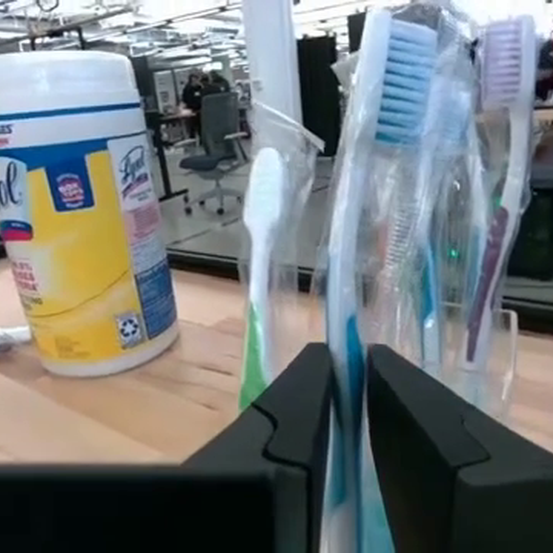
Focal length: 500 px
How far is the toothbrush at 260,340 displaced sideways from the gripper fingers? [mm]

Left 22 mm.

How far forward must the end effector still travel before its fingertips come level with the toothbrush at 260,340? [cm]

3.1 cm.

